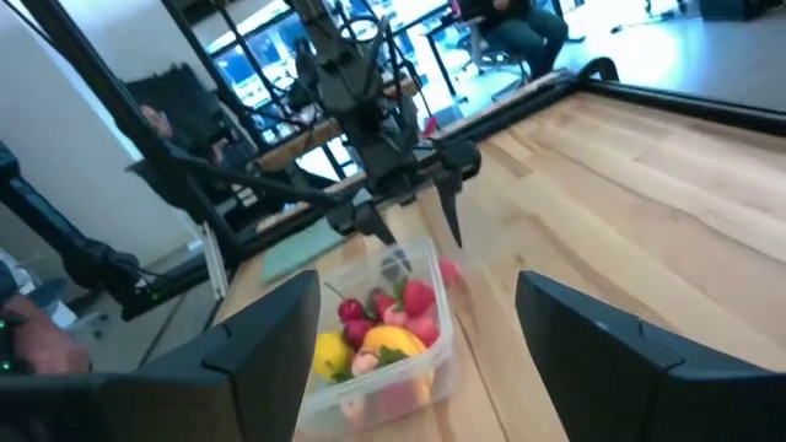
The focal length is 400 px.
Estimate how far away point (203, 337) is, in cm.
6.8
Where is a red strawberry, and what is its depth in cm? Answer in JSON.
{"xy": [419, 298], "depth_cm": 37.0}
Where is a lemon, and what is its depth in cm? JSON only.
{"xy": [334, 355], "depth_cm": 36.7}
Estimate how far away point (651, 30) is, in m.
3.500
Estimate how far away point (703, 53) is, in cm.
264.4
